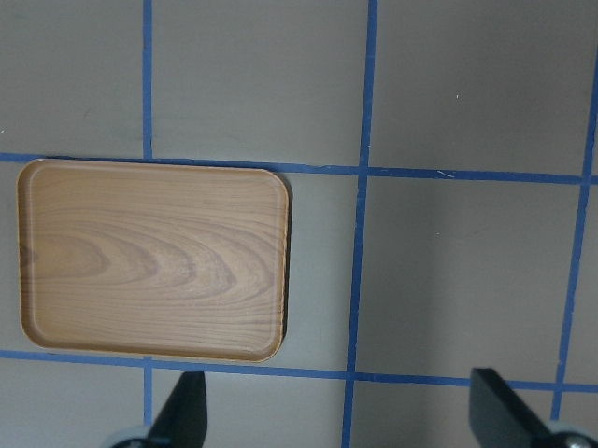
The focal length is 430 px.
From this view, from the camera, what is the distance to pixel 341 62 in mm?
471

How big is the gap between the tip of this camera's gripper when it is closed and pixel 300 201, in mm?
341

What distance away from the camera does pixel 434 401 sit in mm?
512

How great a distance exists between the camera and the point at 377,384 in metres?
0.51

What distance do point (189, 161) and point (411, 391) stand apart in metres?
0.37

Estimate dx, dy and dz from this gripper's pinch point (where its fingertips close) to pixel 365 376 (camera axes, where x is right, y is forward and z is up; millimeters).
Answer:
(64, 352, -121)

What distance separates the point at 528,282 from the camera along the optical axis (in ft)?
1.61

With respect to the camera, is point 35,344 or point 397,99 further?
point 35,344

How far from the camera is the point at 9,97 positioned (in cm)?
49.0

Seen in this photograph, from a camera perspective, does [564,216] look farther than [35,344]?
No

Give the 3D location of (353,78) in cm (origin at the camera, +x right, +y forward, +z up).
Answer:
(5.7, 47.2, 16.0)

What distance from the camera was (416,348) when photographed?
1.659 ft

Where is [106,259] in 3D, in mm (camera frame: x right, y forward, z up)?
(-228, 507, -39)

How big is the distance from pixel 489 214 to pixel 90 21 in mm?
491

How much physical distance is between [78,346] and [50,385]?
0.212 ft

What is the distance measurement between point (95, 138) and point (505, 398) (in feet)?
1.62

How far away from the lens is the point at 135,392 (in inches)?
20.75

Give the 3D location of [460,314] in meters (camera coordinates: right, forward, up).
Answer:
(0.182, 0.498, -0.102)

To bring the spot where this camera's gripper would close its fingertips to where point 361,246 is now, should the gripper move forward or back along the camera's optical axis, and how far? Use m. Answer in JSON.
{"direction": "forward", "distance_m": 0.333}

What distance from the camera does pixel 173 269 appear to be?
1.657ft

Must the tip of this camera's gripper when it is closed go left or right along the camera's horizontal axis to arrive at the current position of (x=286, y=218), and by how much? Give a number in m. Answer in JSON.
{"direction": "left", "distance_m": 0.029}

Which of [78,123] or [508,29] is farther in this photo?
[78,123]

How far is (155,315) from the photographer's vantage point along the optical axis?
513 mm

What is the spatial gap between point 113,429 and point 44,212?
0.28 meters

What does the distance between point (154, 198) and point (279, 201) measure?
0.14m
